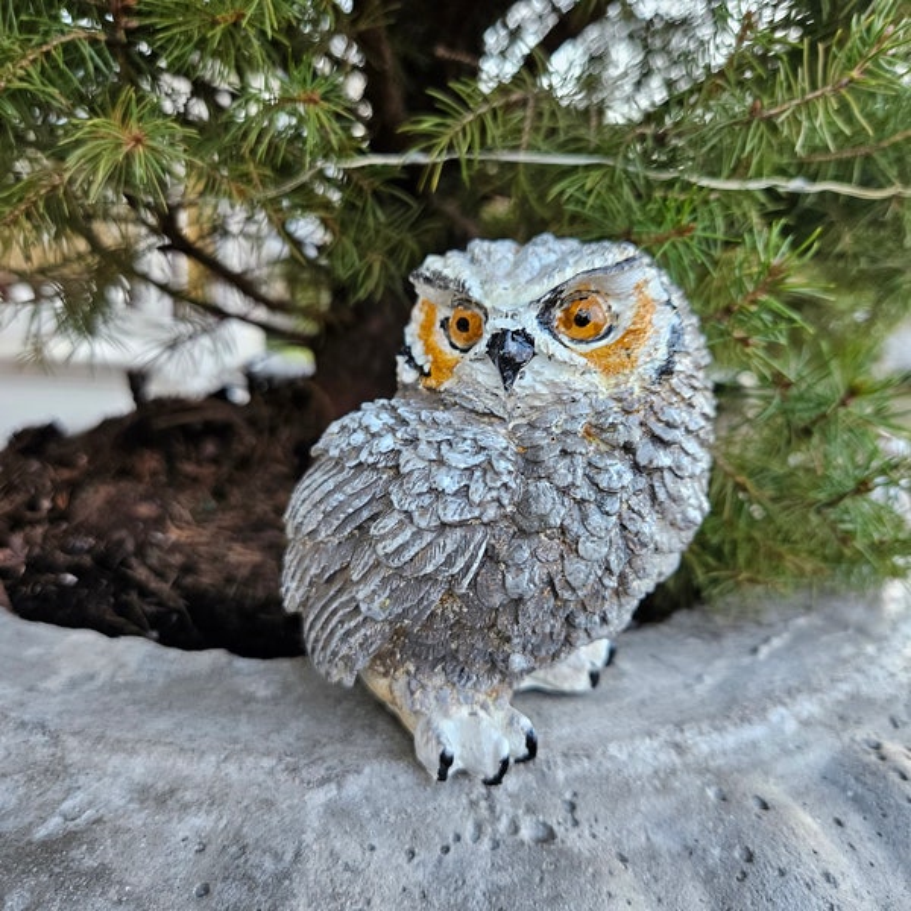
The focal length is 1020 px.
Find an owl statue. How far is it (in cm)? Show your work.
Location: (506, 489)
Edges: (397, 712), (629, 243)
Size in the image = √((629 − 397)² + (712 − 243)²) = 523 px
Actual size ≈ 10.3 cm
Distance = focal length × actual size / size in the image = 1020 × 10.3 / 523 = 20.1 cm
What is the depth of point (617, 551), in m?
0.201
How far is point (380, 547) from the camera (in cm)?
19.2
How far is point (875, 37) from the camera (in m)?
0.191
